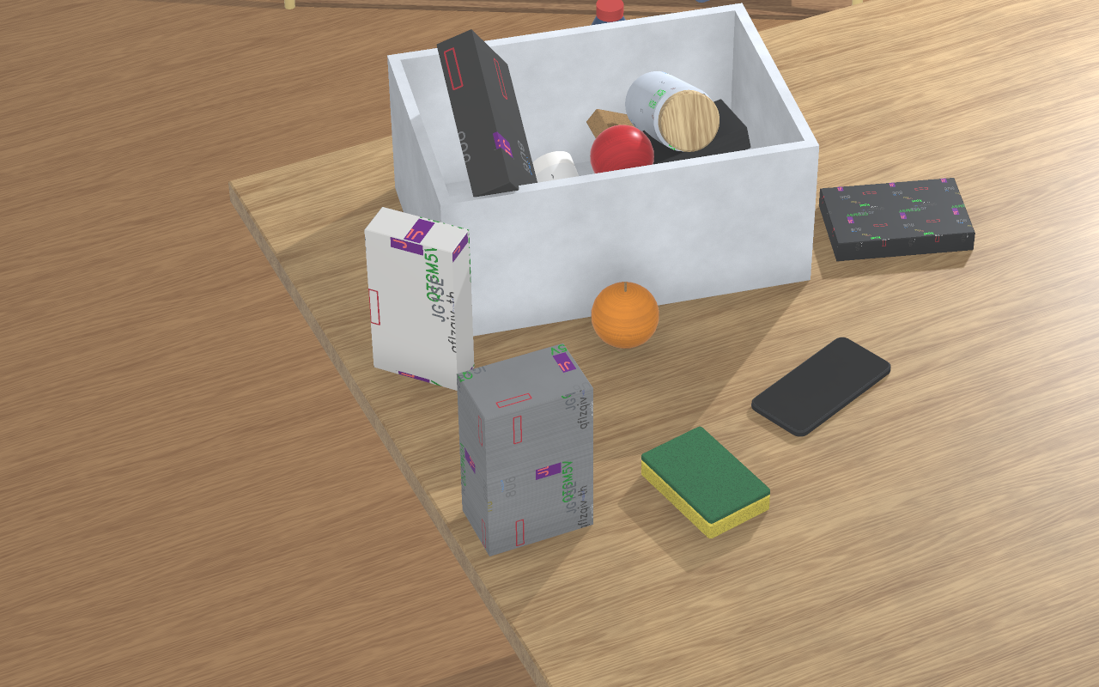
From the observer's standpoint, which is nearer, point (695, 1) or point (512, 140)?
point (512, 140)

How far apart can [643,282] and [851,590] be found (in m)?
0.438

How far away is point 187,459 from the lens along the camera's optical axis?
3521 millimetres

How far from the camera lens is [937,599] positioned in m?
2.462

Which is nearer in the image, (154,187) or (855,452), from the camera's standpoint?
(855,452)

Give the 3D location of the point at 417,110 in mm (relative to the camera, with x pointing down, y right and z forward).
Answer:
(-233, -132, 2749)

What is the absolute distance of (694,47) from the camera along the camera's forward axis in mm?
2897

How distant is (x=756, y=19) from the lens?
427.0 cm

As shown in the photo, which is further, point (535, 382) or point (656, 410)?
point (656, 410)

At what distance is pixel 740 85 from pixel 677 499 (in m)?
0.559

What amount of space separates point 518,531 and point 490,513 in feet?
0.138

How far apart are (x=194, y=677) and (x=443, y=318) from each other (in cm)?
80.1

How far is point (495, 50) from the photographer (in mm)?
2838

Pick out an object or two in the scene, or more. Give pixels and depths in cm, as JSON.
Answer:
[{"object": "sponge", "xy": [705, 482], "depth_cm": 254.4}, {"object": "box", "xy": [526, 448], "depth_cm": 244.2}]

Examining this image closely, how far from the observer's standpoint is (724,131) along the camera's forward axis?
2746 mm

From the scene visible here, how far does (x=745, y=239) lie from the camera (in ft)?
9.027

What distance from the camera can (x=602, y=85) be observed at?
9.513 ft

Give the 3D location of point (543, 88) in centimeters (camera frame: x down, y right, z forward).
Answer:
(-26.7, -0.6, 288.4)
